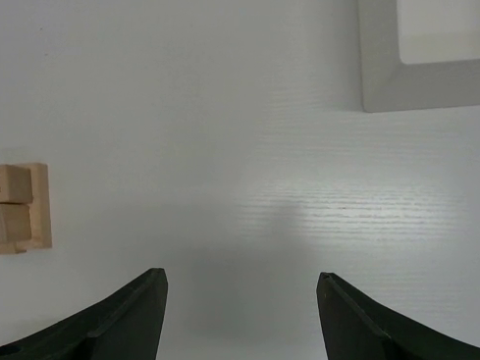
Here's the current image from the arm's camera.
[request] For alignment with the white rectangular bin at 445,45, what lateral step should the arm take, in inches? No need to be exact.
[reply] right 7 inches
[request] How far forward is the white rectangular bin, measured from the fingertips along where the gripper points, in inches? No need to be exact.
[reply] 9 inches
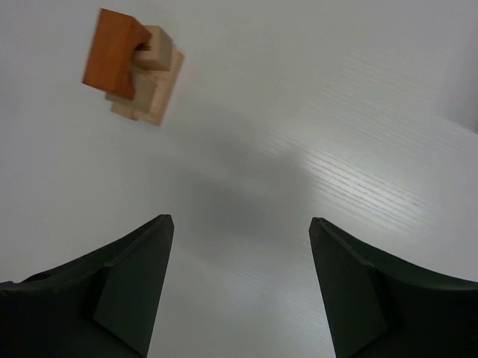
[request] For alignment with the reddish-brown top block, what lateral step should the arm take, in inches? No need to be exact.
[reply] left 4 inches
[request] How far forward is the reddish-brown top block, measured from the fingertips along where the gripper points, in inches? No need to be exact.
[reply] 6 inches
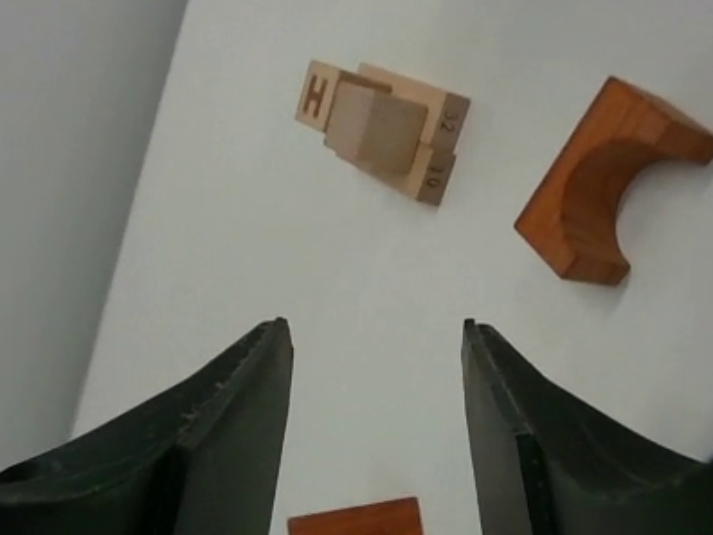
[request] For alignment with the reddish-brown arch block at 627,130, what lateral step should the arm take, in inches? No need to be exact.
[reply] right 3 inches
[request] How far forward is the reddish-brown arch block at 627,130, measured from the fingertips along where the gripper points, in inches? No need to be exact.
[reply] 3 inches
